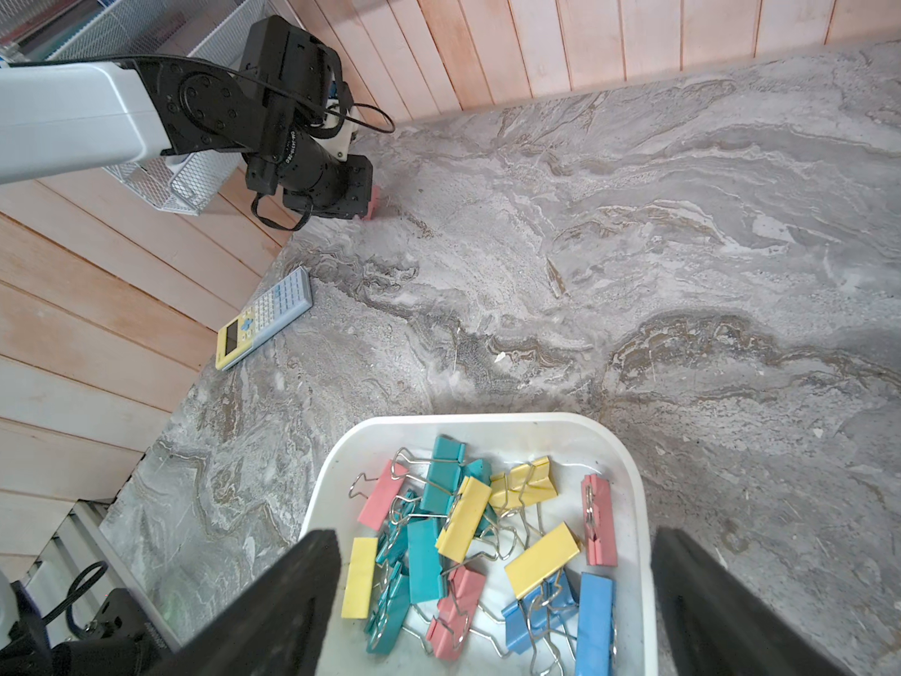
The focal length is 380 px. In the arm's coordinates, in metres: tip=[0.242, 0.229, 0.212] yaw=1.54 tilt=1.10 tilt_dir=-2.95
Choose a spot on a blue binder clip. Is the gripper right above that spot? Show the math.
Blue binder clip: pixel (596, 587)
Going straight down, the gripper lands at: (624, 584)
Error right in the picture ~ -0.014 m
Error up in the picture ~ -0.001 m
Picture right, in the arm's axes = (cos(yaw), sin(yaw)) = (cos(1.54), sin(1.54)) = (0.031, 1.000)
Picture up, in the arm's axes = (-sin(yaw), cos(yaw)) = (-1.000, 0.031)
Move = error right * picture right + error up * picture up = -0.014 * (0.031, 1.000) + (-0.001) * (-1.000, 0.031) = (0.001, -0.014) m
Goal = tip + move = (0.242, 0.229) + (0.001, -0.014) = (0.243, 0.215) m
Length of the move = sqrt(0.001**2 + (-0.014)**2) = 0.014 m
Lined up (within 0.02 m)? 0.014 < 0.02, so yes
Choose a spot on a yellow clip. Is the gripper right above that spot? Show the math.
Yellow clip: pixel (551, 552)
Going straight down, the gripper lands at: (624, 584)
Error right in the picture ~ -0.041 m
Error up in the picture ~ 0.017 m
Picture right, in the arm's axes = (cos(yaw), sin(yaw)) = (cos(1.54), sin(1.54)) = (0.031, 1.000)
Picture up, in the arm's axes = (-sin(yaw), cos(yaw)) = (-1.000, 0.031)
Move = error right * picture right + error up * picture up = -0.041 * (0.031, 1.000) + 0.017 * (-1.000, 0.031) = (-0.018, -0.040) m
Goal = tip + move = (0.242, 0.229) + (-0.018, -0.040) = (0.224, 0.189) m
Length of the move = sqrt((-0.018)**2 + (-0.040)**2) = 0.044 m
Lined up (within 0.02 m)? 0.044 >= 0.02, so no
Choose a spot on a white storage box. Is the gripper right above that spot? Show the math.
White storage box: pixel (503, 437)
Going straight down, the gripper lands at: (624, 584)
Error right in the picture ~ -0.067 m
Error up in the picture ~ 0.087 m
Picture right, in the arm's axes = (cos(yaw), sin(yaw)) = (cos(1.54), sin(1.54)) = (0.031, 1.000)
Picture up, in the arm's axes = (-sin(yaw), cos(yaw)) = (-1.000, 0.031)
Move = error right * picture right + error up * picture up = -0.067 * (0.031, 1.000) + 0.087 * (-1.000, 0.031) = (-0.089, -0.064) m
Goal = tip + move = (0.242, 0.229) + (-0.089, -0.064) = (0.153, 0.165) m
Length of the move = sqrt((-0.089)**2 + (-0.064)**2) = 0.110 m
Lined up (within 0.02 m)? 0.110 >= 0.02, so no
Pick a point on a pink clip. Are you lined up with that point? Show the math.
Pink clip: pixel (596, 487)
Going straight down, the gripper lands at: (624, 584)
Error right in the picture ~ -0.008 m
Error up in the picture ~ 0.055 m
Picture right, in the arm's axes = (cos(yaw), sin(yaw)) = (cos(1.54), sin(1.54)) = (0.031, 1.000)
Picture up, in the arm's axes = (-sin(yaw), cos(yaw)) = (-1.000, 0.031)
Move = error right * picture right + error up * picture up = -0.008 * (0.031, 1.000) + 0.055 * (-1.000, 0.031) = (-0.055, -0.006) m
Goal = tip + move = (0.242, 0.229) + (-0.055, -0.006) = (0.187, 0.223) m
Length of the move = sqrt((-0.055)**2 + (-0.006)**2) = 0.055 m
Lined up (within 0.02 m)? 0.055 >= 0.02, so no
